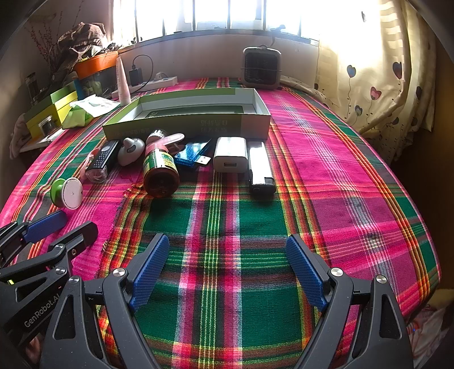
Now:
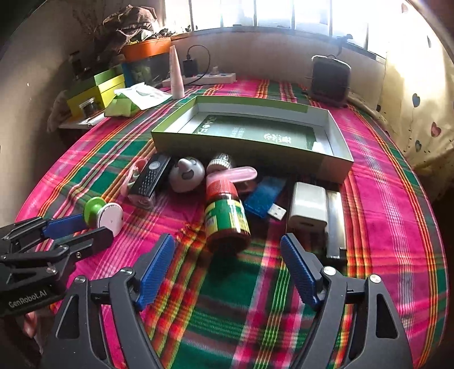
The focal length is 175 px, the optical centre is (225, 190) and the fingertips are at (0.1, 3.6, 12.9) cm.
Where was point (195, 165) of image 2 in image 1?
[137, 141]
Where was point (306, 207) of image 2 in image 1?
[226, 150]
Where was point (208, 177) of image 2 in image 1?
[146, 147]
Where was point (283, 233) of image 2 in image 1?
[211, 176]
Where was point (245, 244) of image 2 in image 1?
[175, 183]
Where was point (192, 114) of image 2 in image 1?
[137, 113]
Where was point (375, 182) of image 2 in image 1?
[304, 135]
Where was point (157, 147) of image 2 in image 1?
[108, 137]
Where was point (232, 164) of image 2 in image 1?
[165, 135]
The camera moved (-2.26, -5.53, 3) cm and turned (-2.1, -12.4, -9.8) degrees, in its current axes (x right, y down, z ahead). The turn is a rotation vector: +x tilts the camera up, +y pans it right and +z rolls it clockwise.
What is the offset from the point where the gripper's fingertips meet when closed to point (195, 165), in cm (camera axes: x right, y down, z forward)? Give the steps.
In image 1: (137, 141)
Lens distortion: too large to triangulate
Depth by eye ≈ 17.1 cm
Right of the camera = (x - centre x) × depth / focal length = (195 - 225) × 17.1 / 175 = -2.9 cm
Down from the camera = (y - centre y) × depth / focal length = (165 - 190) × 17.1 / 175 = -2.4 cm
From the fingertips = (right, down, depth) - fingertips = (-2.9, -2.4, 17.1) - (0.1, 3.6, 12.9) = (-3.0, -6.0, 4.2) cm
If I closed now, would that point be between the fingertips? no
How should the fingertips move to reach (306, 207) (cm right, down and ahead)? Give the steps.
In image 1: (226, 150)
Lens distortion: small
With the camera's turn undone = (226, 150) rotated by (2.1, 12.4, 9.8) degrees = (272, 146)
Parallax in y = 146 - 207 = -61 px
Pixels from centre = 146 - 190 = -44 px
Depth = (focal length × move down - pixels from centre × move ahead) / parallax = (175 × (-5.53) - (-44) × 3) / (-61) = (-967.75 - (-132)) / (-61) = -835.75 / (-61) = 13.7 cm
Right of the camera ≈ 6.8 cm
Down from the camera ≈ 1.5 cm
From the fingertips = (right, down, depth) - fingertips = (6.8, 1.5, 13.7) - (0.1, 3.6, 12.9) = (6.7, -2.1, 0.8) cm
If I closed now, would that point be between the fingertips? no
